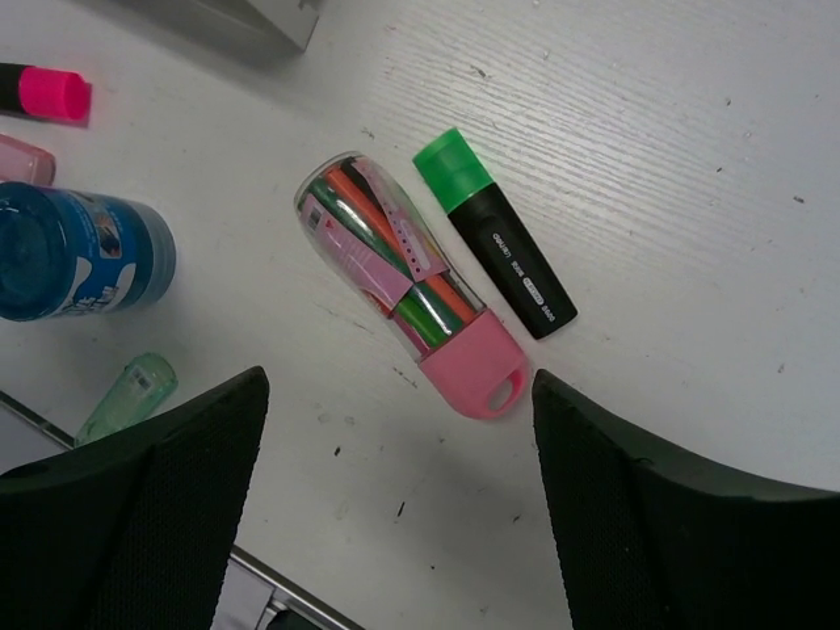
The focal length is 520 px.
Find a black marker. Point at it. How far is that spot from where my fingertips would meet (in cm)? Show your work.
Where the fingertips would meet: at (398, 380), depth: about 14.9 cm
Black marker: at (482, 215), depth: about 23.5 cm
Forward = object depth - fingertip depth = 23.5 - 14.9 = 8.6 cm
Right of the fingertips: about 3.5 cm
Down from the fingertips: about -6.5 cm
Total distance = sqrt(forward^2 + right^2 + down^2) = sqrt(8.6^2 + 3.5^2 + (-6.5)^2) = 11.3 cm
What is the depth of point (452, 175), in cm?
23.7
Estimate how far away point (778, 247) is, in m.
0.221
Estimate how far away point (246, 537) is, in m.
0.304
